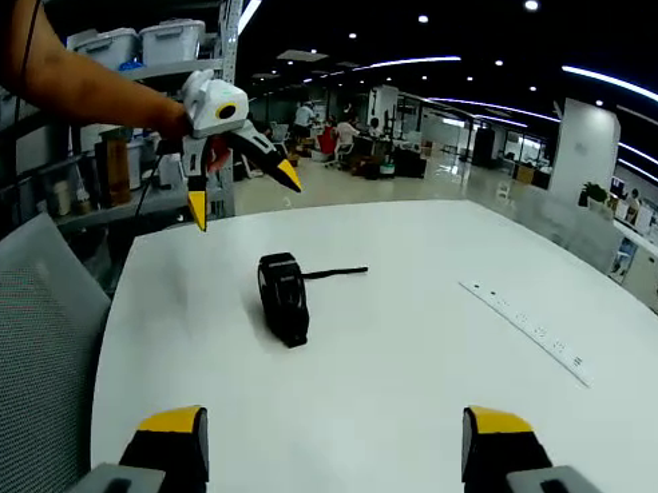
What distance separates the spot at pixel [389, 421] from the camera? (in inches) A rough figure will do.

9 inches

Camera-to-spot at pixel [365, 80] range? (in inches) A rough figure will do.

228 inches

Looking at this photo, what's the depth of the spot at pixel [405, 112]? (in inches) A rough figure will do.

218 inches

Tell me the distance from the camera to the spot at pixel [364, 480]. (in inches) A rough figure will do.

7 inches

Measure the straight-line distance from the spot at pixel [389, 421] to the spot at pixel [318, 246]. (in inches) A rough figure will do.

15 inches

Depth estimate for the spot at pixel [318, 246], please. (in inches) A rough figure will do.

22 inches

